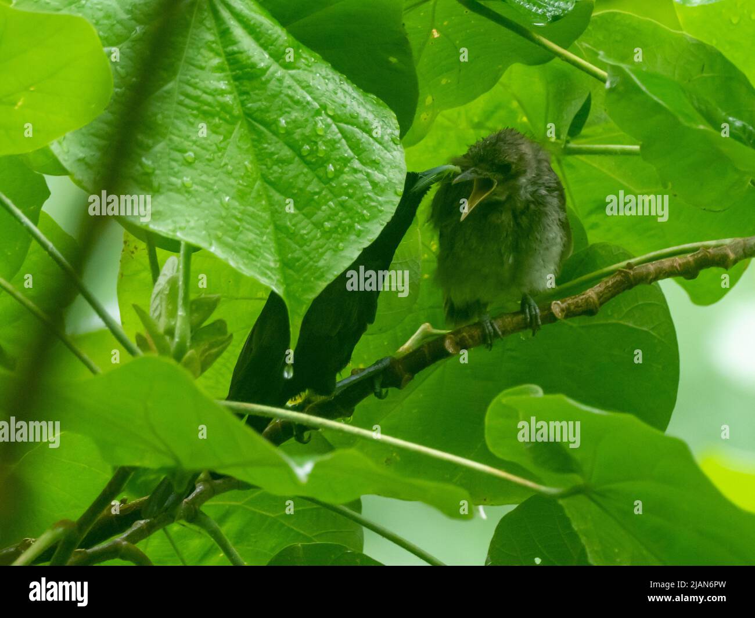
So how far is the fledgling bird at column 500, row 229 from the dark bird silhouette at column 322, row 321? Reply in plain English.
Just about 14.6 cm.
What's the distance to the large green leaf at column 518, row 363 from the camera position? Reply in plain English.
The large green leaf at column 518, row 363 sits about 59.1 cm away.
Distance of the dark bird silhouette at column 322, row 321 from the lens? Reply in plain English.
Roughly 66.0 cm from the viewpoint.
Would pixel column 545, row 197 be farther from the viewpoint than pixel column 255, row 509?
Yes.
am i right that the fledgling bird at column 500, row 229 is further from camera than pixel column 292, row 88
Yes.
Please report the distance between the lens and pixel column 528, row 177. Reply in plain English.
It's roughly 74.6 cm from the lens.
